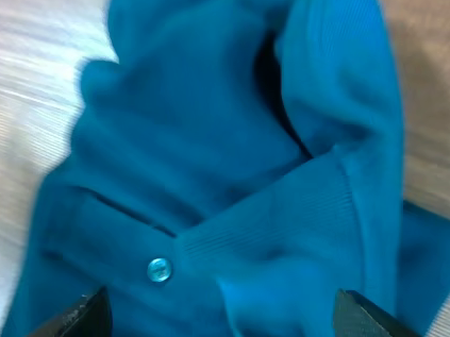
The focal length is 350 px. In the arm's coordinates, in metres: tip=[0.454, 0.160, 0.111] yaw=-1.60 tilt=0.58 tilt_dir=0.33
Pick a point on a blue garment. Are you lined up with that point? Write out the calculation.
Blue garment: at (192, 184)
Spot straight below the gripper: (257, 275)
Error right in the picture ~ -0.035 m
Error up in the picture ~ 0.041 m
Picture right, in the arm's axes = (cos(yaw), sin(yaw)) = (cos(-1.60), sin(-1.60)) = (-0.029, -1.000)
Picture up, in the arm's axes = (-sin(yaw), cos(yaw)) = (1.000, -0.029)
Move = error right * picture right + error up * picture up = -0.035 * (-0.029, -1.000) + 0.041 * (1.000, -0.029) = (0.042, 0.034) m
Goal = tip + move = (0.454, 0.160) + (0.042, 0.034) = (0.496, 0.194) m
Length of the move = sqrt(0.042**2 + 0.034**2) = 0.054 m
Lined up (within 0.02 m)? 0.054 >= 0.02, so no
